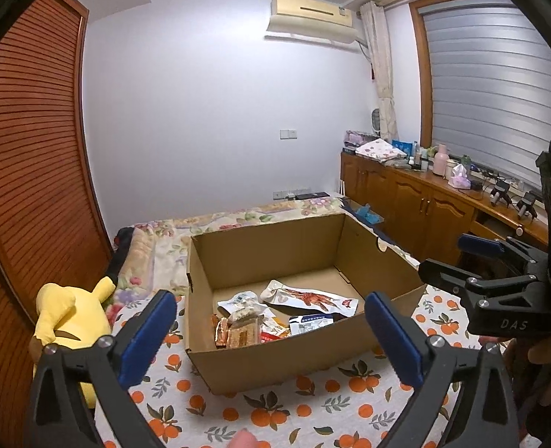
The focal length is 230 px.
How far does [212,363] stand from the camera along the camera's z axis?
190 millimetres

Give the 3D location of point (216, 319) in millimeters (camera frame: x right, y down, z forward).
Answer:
(-97, 159, 350)

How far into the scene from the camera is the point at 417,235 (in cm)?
145.2

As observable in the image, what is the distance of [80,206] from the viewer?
78.4 cm

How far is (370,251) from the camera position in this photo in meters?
0.376

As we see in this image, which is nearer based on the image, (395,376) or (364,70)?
(395,376)

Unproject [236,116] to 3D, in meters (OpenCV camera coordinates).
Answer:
(-0.337, -0.951, 1.846)

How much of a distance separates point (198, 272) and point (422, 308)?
0.413 metres

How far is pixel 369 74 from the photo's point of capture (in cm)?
196.9

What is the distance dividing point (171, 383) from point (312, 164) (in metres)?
2.245

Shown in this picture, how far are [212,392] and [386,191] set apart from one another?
73.44 inches

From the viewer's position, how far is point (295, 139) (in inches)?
82.55

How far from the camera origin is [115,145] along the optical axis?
5.221 feet

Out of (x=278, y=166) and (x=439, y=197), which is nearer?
(x=439, y=197)

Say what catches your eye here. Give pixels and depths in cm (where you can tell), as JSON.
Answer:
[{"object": "cardboard box", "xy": [284, 367], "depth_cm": 22.8}, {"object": "bed", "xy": [273, 422], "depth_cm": 20.0}, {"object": "snacks", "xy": [273, 316], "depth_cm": 36.2}, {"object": "yellow plush toy", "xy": [69, 322]}, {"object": "slatted wooden wardrobe", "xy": [28, 173]}]

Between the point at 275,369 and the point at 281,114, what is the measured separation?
2094 mm

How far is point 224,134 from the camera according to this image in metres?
1.886

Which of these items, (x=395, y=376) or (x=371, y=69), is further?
(x=371, y=69)
